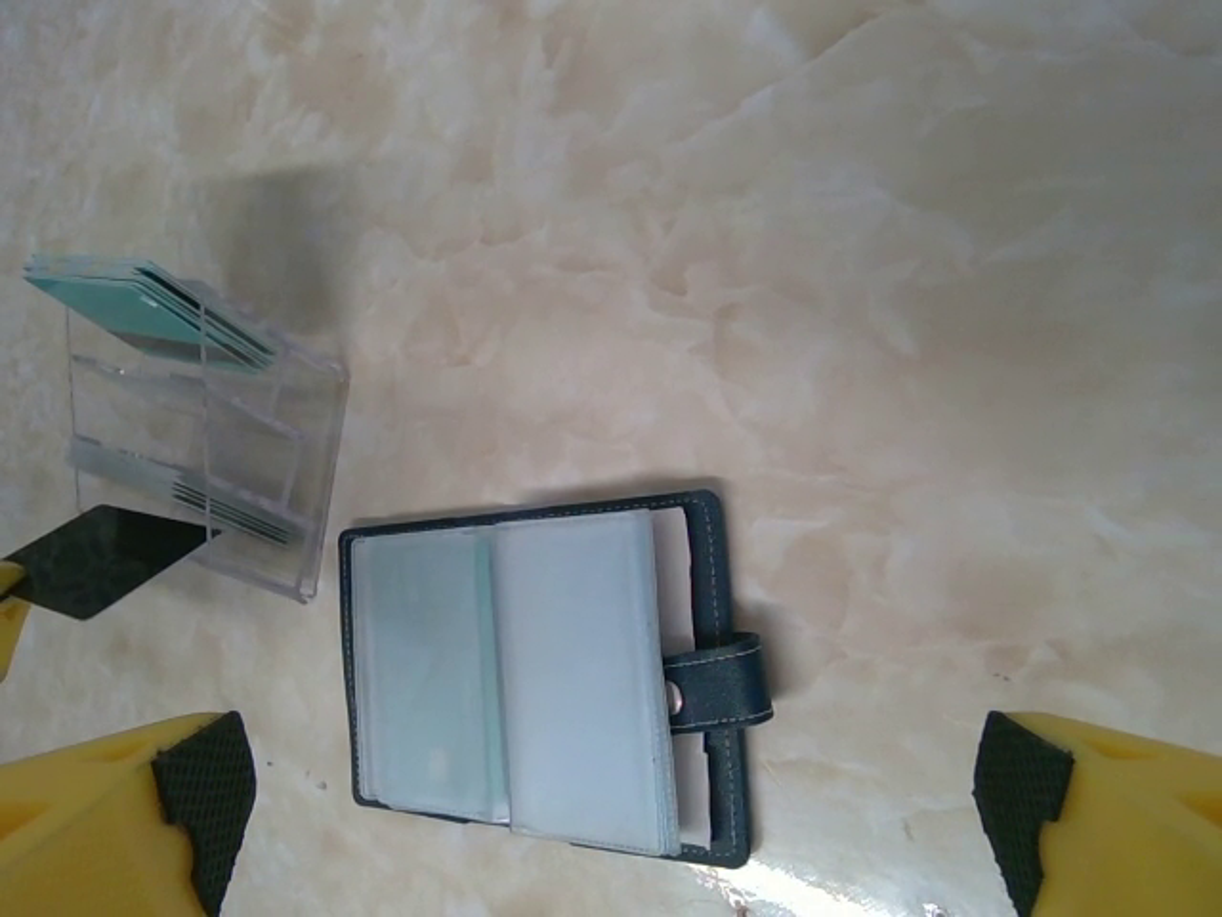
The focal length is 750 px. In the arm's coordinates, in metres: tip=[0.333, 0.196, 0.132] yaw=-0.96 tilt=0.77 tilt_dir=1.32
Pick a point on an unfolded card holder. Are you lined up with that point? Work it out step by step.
Unfolded card holder: at (554, 679)
Going straight down, the gripper lands at: (860, 642)
Offset right in the picture ≈ -0.089 m
Offset up in the picture ≈ -0.015 m
Picture right, in the arm's axes = (cos(yaw), sin(yaw)) = (cos(-0.96), sin(-0.96)) = (0.574, -0.819)
Picture up, in the arm's axes = (-sin(yaw), cos(yaw)) = (0.819, 0.574)
Move = offset right · picture right + offset up · picture up = -0.089 · (0.574, -0.819) + (-0.015) · (0.819, 0.574) = (-0.063, 0.064) m
Goal = tip + move = (0.333, 0.196) + (-0.063, 0.064) = (0.270, 0.260) m
Length of the move = √((-0.063)² + 0.064²) = 0.090 m
Lined up (within 0.02 m)? 0.090 ≥ 0.02, so no
